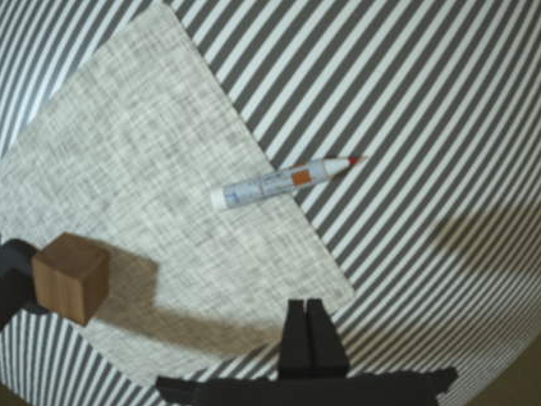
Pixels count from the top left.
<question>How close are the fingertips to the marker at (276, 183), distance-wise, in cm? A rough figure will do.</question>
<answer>~9 cm</answer>
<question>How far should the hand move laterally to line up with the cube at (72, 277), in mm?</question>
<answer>Left by 174 mm</answer>
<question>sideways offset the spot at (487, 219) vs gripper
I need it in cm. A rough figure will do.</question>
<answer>Right by 19 cm</answer>
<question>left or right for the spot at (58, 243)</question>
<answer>Left</answer>
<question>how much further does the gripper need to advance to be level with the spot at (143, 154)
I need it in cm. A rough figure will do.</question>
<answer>~10 cm</answer>
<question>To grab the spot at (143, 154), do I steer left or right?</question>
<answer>Left</answer>
